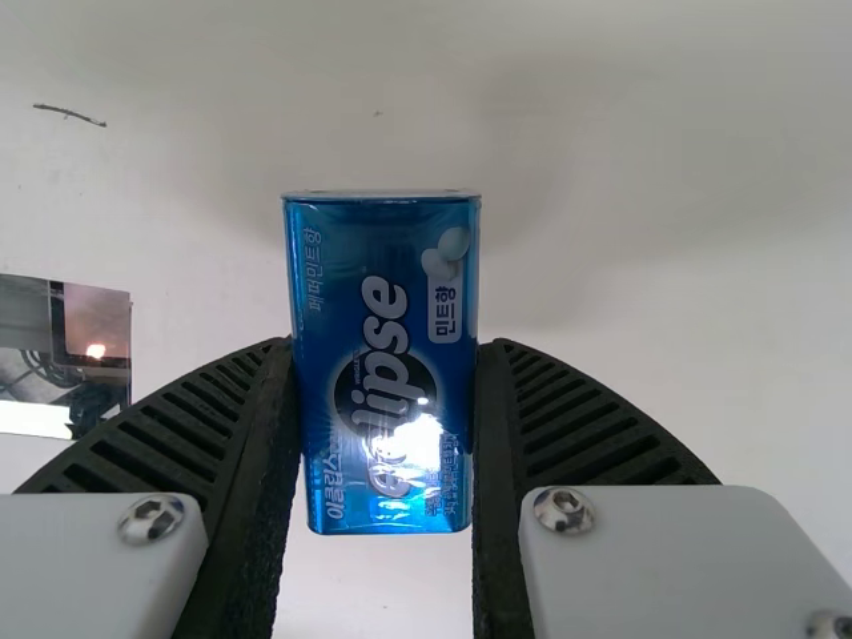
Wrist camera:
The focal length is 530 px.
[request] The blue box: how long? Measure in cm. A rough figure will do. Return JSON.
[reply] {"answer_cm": 7}
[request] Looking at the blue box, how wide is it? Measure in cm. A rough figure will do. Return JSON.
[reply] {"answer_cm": 4}
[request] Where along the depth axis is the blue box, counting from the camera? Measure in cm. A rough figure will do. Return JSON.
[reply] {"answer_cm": 10}
